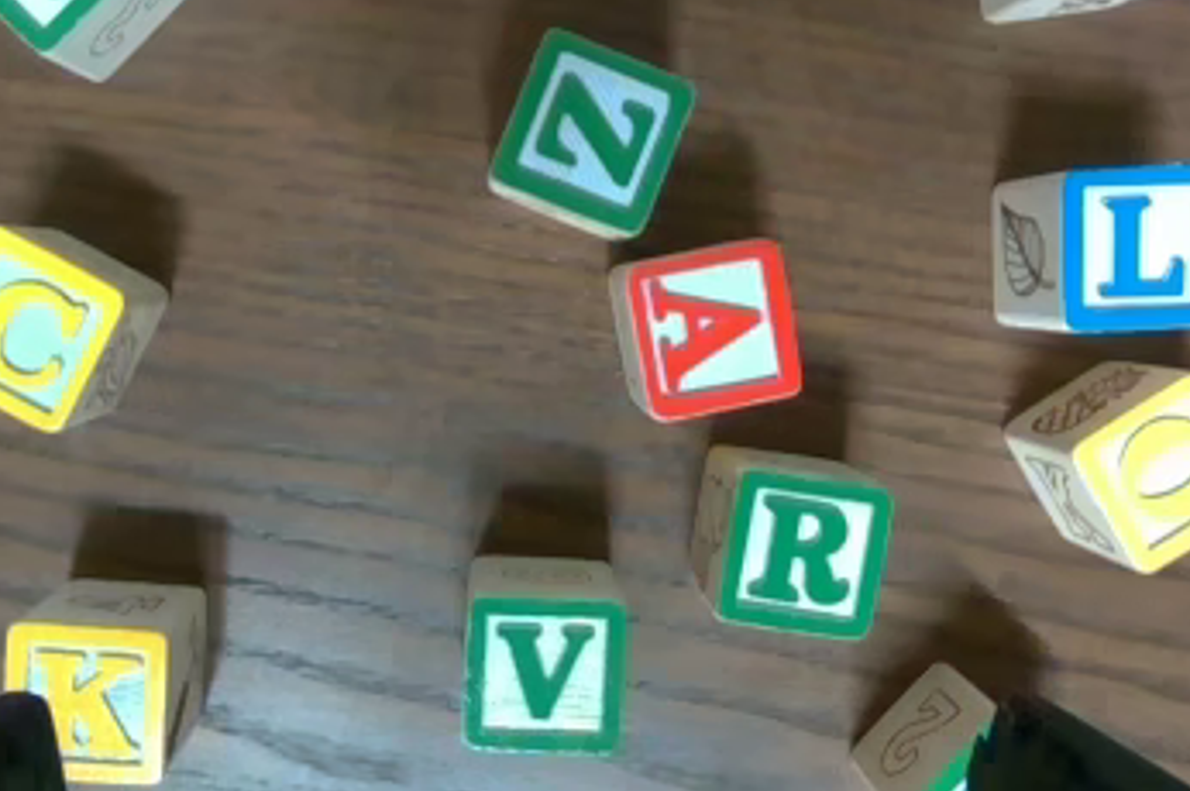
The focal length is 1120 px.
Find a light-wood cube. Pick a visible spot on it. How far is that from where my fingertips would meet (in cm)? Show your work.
Where the fingertips would meet: pixel (498, 763), depth ≈ 9.5 cm
Light-wood cube: pixel (108, 644), depth ≈ 20.8 cm
Ahead = object depth - fingertip depth = 20.8 - 9.5 = 11.3 cm
Right of the fingertips ≈ -7.4 cm
Down from the fingertips ≈ 1.8 cm
Total distance = sqrt(ahead^2 + right^2 + down^2) = sqrt(11.3^2 + (-7.4)^2 + 1.8^2) = 13.6 cm
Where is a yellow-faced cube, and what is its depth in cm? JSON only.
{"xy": [1133, 452], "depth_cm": 21.0}
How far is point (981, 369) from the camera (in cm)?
23.8
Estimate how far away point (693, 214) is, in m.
0.23
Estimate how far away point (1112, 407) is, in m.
0.21
